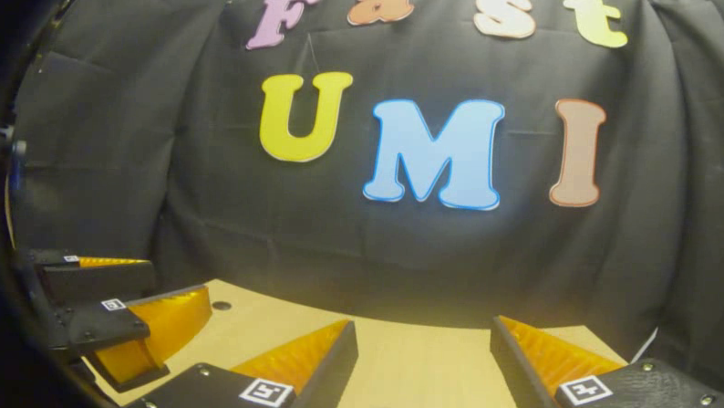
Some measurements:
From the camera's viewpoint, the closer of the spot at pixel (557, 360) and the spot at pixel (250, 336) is the spot at pixel (557, 360).
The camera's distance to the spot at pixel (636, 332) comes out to 46.7 centimetres.
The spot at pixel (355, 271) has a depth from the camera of 79.4 centimetres.
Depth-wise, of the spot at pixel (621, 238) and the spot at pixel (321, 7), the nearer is the spot at pixel (621, 238).
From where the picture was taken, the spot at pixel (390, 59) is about 76.0 centimetres away.
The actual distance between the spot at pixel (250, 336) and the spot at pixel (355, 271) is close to 35.7 centimetres.
